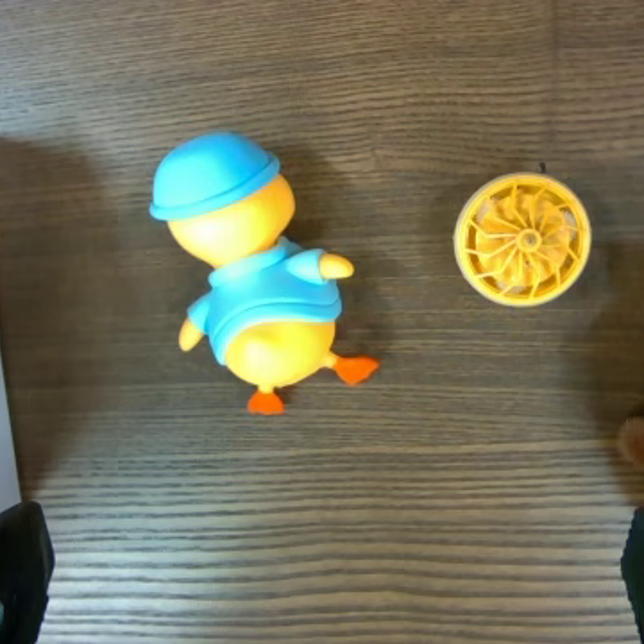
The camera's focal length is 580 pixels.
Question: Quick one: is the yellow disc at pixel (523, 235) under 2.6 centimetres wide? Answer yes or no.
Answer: no

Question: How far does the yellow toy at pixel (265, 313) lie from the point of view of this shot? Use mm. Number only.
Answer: 216

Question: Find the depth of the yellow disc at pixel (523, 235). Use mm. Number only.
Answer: 218

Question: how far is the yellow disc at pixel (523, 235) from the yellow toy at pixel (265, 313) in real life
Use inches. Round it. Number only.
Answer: 4

